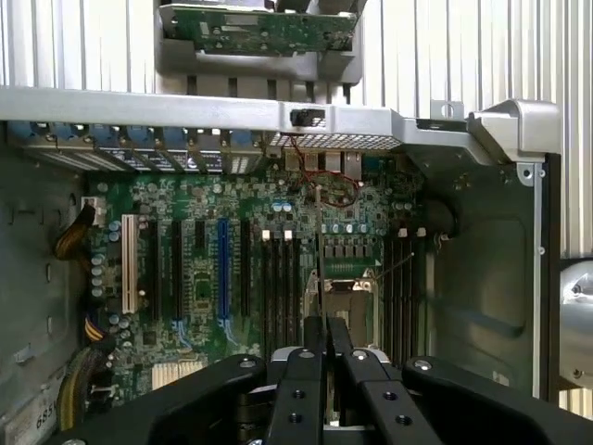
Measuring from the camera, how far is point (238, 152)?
0.779 feet

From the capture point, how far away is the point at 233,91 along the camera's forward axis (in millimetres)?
366

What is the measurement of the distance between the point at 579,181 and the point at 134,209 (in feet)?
1.673

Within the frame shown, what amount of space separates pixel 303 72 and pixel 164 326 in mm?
287

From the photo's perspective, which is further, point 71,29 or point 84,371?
point 71,29

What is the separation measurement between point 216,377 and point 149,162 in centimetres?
22.6

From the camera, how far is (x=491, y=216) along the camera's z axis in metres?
0.283

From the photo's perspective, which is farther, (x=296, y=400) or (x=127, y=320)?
(x=127, y=320)

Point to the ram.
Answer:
(320, 278)

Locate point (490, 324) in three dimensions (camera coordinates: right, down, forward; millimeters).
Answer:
(153, 76, 285)

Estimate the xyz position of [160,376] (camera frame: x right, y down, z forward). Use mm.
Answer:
(-123, 137, 331)

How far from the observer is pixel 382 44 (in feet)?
1.305

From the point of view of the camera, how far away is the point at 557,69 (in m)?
0.443

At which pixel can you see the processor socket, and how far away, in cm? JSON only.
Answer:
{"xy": [347, 292], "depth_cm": 36.7}

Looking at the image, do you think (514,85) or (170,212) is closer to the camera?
(170,212)

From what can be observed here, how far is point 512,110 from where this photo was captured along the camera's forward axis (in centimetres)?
23.8

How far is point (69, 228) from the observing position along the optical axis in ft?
0.846

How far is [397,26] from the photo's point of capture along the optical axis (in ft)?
1.318

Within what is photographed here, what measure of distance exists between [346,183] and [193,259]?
0.167m
